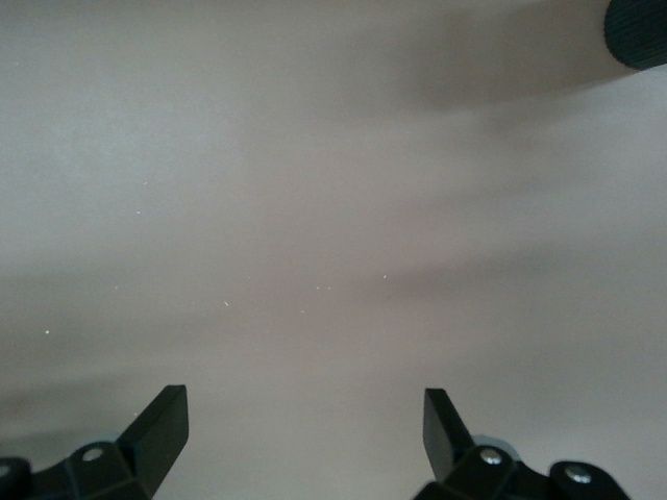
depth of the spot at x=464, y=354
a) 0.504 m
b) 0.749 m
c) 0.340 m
a)
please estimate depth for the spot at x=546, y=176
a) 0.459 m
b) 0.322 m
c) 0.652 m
a)
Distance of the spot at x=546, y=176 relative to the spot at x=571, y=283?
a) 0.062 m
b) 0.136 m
b)
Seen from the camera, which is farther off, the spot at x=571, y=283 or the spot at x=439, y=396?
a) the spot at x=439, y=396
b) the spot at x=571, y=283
b)
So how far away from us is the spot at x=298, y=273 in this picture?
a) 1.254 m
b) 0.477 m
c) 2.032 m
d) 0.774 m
b)
